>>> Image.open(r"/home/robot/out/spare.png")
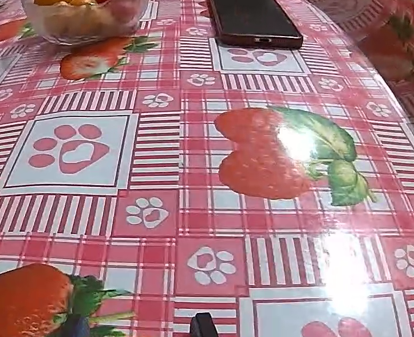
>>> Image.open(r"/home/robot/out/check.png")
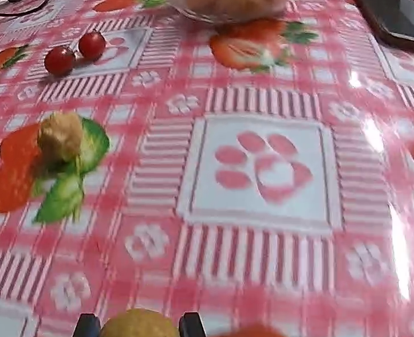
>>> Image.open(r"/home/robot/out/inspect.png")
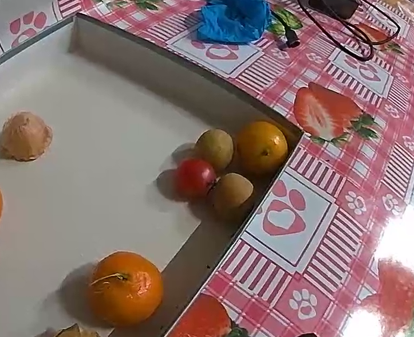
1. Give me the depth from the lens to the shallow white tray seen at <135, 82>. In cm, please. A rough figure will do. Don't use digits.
twenty-seven centimetres
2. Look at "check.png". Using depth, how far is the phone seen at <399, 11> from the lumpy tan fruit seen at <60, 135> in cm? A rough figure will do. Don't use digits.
thirty centimetres
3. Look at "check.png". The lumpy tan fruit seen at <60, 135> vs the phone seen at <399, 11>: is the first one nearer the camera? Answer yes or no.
yes
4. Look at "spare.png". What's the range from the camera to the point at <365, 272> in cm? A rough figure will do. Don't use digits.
fourteen centimetres
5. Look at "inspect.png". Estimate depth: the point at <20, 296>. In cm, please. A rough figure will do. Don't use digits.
sixteen centimetres
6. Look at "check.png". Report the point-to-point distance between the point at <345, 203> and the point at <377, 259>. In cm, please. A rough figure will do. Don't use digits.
three centimetres
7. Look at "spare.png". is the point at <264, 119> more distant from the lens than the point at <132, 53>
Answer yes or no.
no
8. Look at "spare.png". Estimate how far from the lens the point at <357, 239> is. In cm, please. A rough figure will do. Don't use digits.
fifteen centimetres
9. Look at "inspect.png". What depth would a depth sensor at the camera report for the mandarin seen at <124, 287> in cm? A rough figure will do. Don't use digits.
fifteen centimetres
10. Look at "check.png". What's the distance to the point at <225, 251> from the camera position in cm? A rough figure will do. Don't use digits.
fourteen centimetres
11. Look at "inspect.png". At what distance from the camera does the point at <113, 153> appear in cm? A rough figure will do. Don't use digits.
twenty-two centimetres
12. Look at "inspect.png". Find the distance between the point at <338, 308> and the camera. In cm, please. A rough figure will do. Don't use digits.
twenty centimetres
